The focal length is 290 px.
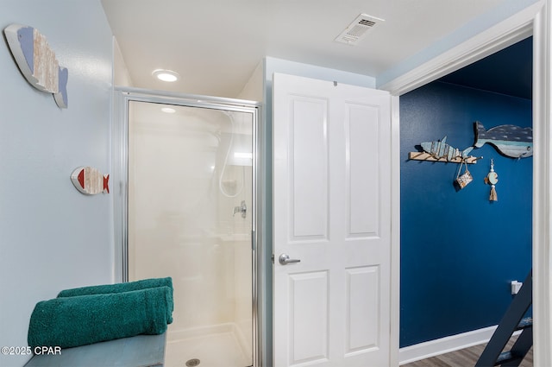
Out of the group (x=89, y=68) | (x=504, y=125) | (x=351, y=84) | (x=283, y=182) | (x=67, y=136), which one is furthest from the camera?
(x=504, y=125)

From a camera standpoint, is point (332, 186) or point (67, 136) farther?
point (332, 186)

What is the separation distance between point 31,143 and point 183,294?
1.69m

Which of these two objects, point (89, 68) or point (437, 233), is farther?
point (437, 233)

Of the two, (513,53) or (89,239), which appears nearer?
(89,239)

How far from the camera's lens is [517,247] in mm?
2838

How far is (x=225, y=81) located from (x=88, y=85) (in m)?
1.43

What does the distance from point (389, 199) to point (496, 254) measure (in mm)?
1498

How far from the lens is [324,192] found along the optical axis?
6.34 ft

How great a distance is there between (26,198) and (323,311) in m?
1.75

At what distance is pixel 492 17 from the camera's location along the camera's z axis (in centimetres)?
145

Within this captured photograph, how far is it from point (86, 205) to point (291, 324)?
139cm

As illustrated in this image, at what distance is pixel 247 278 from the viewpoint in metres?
2.08

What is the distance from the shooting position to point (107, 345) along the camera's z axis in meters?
0.77

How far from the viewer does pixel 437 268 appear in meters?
2.47

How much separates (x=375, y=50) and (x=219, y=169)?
1343 millimetres

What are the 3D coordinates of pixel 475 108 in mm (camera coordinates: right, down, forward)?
(1851, -696, 2646)

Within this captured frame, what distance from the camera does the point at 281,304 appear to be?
1826 mm

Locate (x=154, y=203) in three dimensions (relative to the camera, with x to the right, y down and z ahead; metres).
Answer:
(-0.81, 0.13, 1.92)

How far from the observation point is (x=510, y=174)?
111 inches

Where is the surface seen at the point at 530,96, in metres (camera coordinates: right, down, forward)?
(2.55, -0.87, 2.87)

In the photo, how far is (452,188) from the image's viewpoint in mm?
2533

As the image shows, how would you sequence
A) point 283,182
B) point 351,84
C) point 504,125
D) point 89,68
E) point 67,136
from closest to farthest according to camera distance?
point 67,136 < point 89,68 < point 283,182 < point 351,84 < point 504,125
